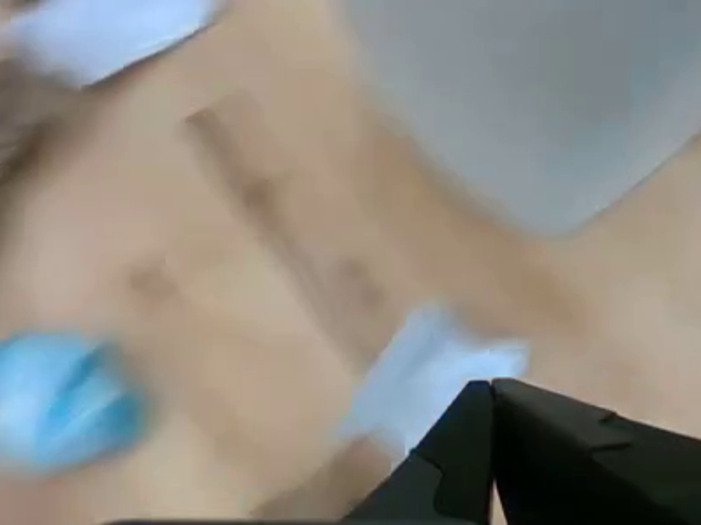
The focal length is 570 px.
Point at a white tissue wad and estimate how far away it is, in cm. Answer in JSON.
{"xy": [99, 25], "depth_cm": 27.2}
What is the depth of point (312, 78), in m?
0.266
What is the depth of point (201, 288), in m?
0.244
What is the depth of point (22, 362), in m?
0.208
